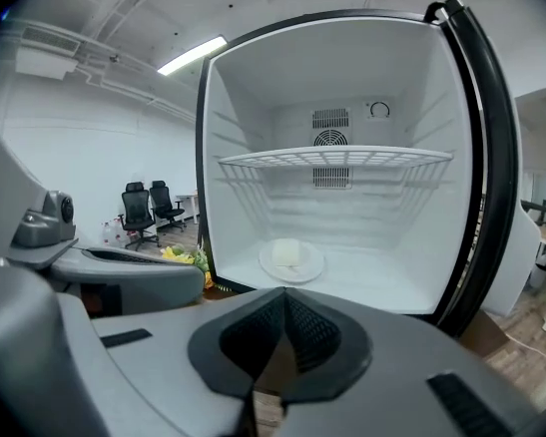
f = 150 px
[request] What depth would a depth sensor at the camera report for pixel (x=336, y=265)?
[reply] About 278 mm.
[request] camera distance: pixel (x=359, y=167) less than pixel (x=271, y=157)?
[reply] Nope.
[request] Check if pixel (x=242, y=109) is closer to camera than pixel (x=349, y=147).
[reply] Nope.
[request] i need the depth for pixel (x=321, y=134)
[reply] About 330 mm.
